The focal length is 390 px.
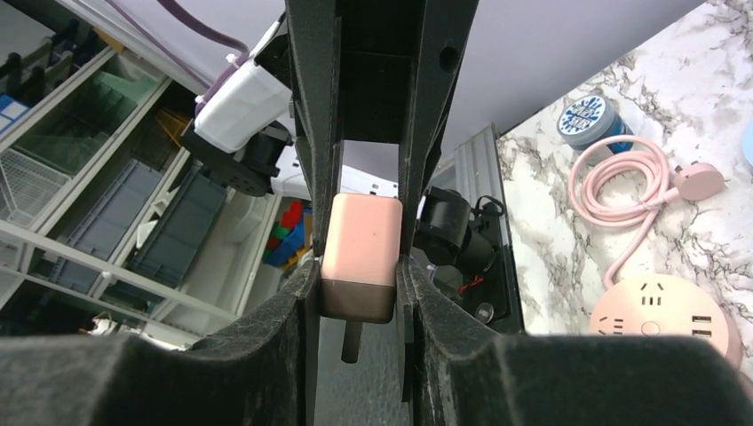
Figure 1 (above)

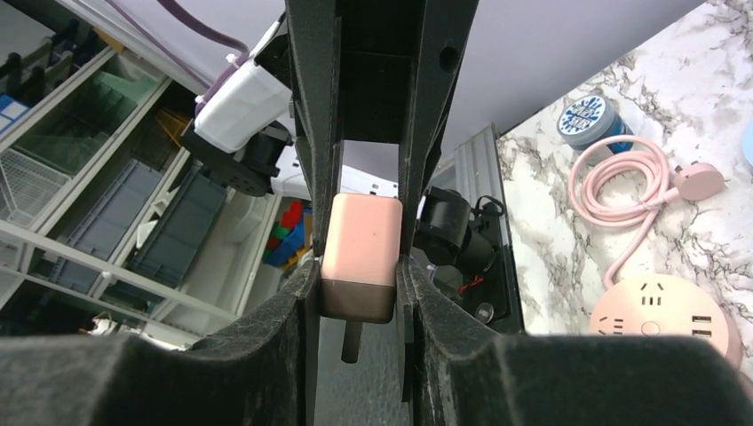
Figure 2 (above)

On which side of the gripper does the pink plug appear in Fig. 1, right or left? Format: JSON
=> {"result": "right"}
